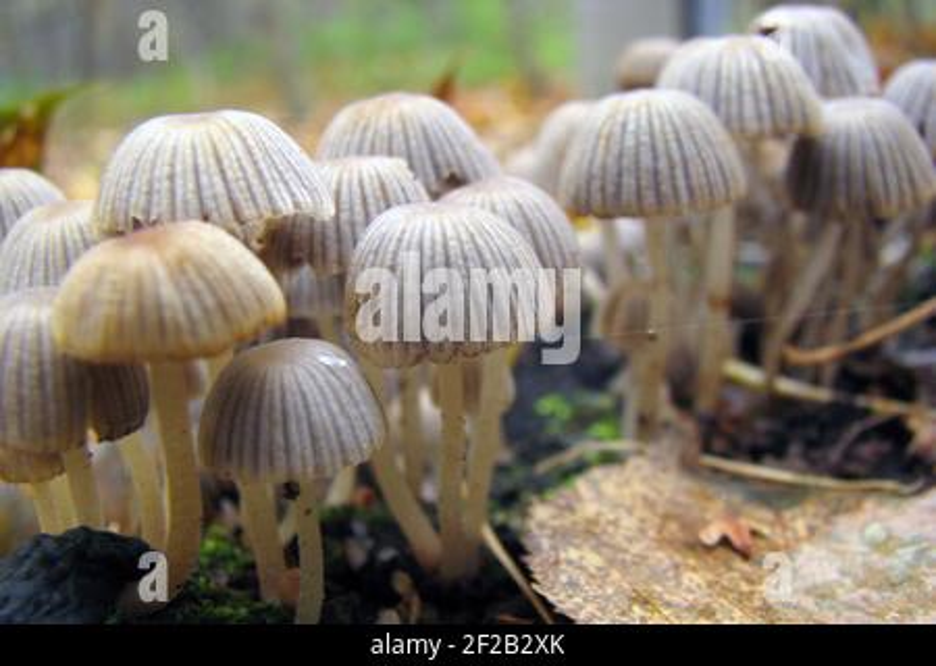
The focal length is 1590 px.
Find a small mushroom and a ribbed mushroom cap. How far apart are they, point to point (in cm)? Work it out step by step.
Small mushroom: pixel (165, 334), depth ≈ 9.0 cm
Ribbed mushroom cap: pixel (209, 175), depth ≈ 10.0 cm
Offset in the image plane ≈ 1.0 cm
Depth offset = 10.0 - 9.0 = 1.0 cm
Distance = sqrt(offset in the image plane^2 + depth offset^2) = sqrt(1.0^2 + 1.0^2) = 1.4 cm
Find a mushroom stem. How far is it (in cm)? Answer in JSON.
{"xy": [177, 471], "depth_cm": 10.5}
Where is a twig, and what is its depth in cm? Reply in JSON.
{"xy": [806, 477], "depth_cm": 13.6}
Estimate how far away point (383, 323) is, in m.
0.101
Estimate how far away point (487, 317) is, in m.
0.100
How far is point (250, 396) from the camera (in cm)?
9.9
